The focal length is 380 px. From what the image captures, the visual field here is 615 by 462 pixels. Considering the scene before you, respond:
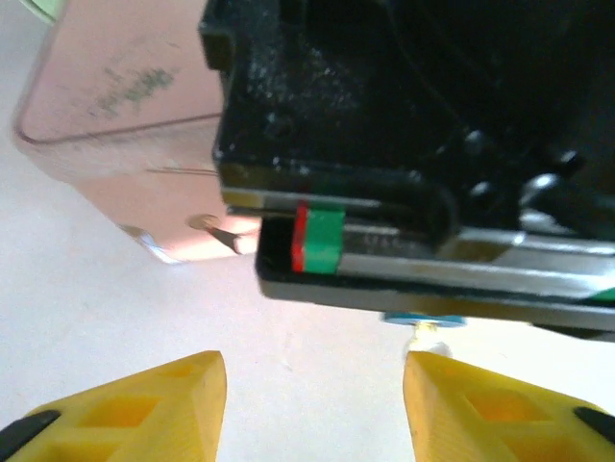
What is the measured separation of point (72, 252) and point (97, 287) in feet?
0.090

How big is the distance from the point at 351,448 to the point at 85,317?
0.427ft

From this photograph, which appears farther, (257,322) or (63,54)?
(257,322)

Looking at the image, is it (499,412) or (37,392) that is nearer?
(499,412)

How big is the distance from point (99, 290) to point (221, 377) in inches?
4.68

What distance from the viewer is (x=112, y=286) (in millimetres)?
179

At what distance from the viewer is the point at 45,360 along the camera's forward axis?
0.165 meters

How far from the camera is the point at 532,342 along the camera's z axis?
0.475 ft

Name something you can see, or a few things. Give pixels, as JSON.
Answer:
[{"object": "small metal latch", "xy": [216, 229]}, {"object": "padlock", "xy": [422, 319]}]

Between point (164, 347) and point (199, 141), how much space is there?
100 mm

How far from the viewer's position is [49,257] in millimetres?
192

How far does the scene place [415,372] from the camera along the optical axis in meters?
0.083

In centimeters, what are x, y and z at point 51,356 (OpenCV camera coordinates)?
(-11.4, 5.6, 16.6)

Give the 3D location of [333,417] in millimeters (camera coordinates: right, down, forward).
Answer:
(10, 70, 141)

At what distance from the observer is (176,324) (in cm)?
16.6

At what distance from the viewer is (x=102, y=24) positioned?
0.424 ft

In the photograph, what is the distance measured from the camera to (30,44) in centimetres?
28.9

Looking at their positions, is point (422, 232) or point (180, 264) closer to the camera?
point (422, 232)
